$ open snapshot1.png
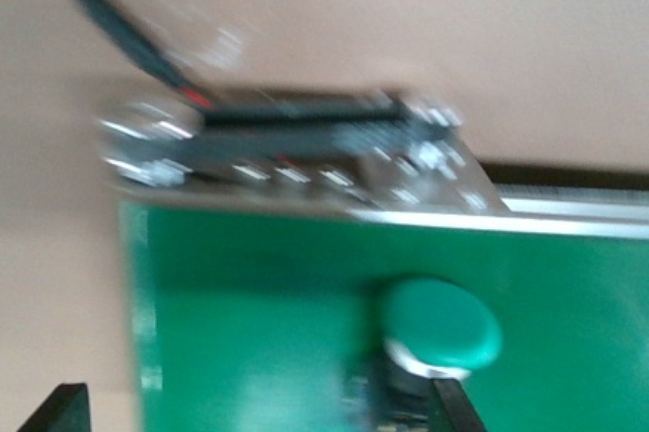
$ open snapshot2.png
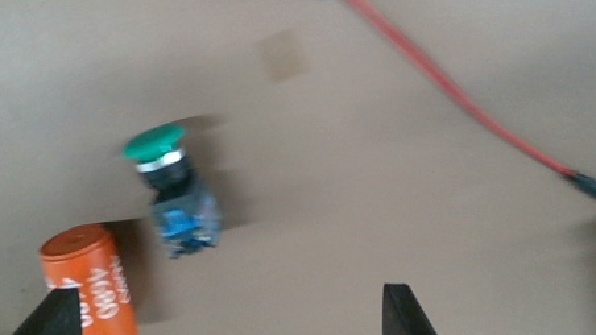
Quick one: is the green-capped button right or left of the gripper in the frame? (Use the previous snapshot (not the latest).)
right
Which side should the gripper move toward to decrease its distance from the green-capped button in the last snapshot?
left
